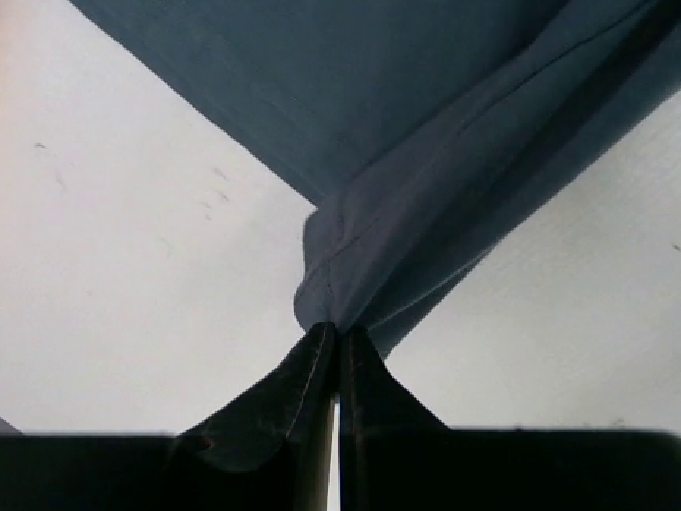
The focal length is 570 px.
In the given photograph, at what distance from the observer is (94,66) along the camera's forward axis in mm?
218

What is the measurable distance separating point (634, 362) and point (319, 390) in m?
0.167

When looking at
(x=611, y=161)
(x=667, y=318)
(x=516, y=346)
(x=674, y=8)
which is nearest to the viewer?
(x=674, y=8)

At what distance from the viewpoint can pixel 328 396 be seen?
0.310ft

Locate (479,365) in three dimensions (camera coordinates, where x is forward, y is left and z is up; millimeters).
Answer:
(236, -58, -46)

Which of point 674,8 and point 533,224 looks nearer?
point 674,8

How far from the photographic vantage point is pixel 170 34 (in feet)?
0.664

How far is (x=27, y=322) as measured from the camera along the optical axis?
304mm

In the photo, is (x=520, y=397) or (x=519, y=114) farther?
(x=520, y=397)

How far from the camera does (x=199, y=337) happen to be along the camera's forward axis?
0.273 metres

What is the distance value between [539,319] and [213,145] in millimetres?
142

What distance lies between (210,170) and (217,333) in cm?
8.2

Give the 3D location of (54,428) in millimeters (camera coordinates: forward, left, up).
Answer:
(346, 172, -104)

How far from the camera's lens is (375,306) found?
155 mm

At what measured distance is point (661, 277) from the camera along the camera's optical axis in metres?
0.196

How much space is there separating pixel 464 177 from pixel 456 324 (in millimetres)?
80

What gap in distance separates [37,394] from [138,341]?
0.096 metres

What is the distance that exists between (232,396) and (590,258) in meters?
0.182

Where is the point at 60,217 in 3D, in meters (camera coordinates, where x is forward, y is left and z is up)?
(0.260, 0.125, 0.017)

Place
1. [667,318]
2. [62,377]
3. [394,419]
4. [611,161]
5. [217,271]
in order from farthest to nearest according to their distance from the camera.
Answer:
[62,377] > [217,271] > [667,318] > [611,161] > [394,419]

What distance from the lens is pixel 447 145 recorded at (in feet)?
0.577

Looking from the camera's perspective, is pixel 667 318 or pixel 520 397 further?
pixel 520 397

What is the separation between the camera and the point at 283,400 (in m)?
0.092
